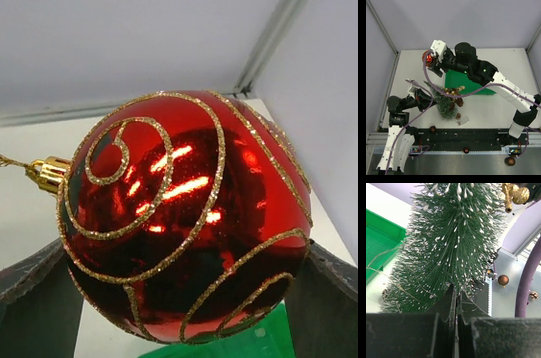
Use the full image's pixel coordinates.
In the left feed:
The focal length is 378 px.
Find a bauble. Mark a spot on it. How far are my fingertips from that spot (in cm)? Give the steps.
Where the fingertips would meet: at (187, 236), depth ≈ 14.9 cm
Bauble: at (182, 216), depth ≈ 8.6 cm
Ahead = object depth − fingertip depth = 8.6 − 14.9 = -6.3 cm
Right of the fingertips ≈ 0.1 cm
Down from the fingertips ≈ -1.3 cm
Total distance = √(ahead² + right² + down²) = √((-6.3)² + 0.1² + (-1.3)²) = 6.4 cm
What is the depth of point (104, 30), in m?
0.627
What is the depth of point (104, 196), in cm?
9.0
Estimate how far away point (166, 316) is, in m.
0.091
